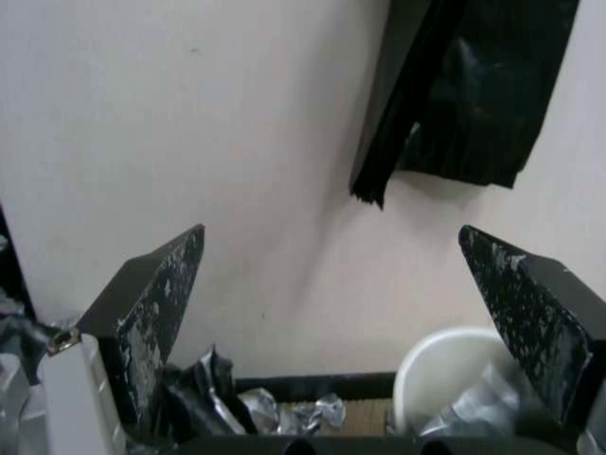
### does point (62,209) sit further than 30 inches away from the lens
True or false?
false

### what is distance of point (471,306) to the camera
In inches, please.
23.5 inches

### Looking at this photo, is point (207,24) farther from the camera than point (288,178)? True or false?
false

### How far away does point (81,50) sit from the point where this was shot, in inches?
14.6 inches

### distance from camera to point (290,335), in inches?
22.8 inches

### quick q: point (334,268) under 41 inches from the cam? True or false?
true

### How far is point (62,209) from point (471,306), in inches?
27.8 inches

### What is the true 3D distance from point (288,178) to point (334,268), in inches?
5.9 inches

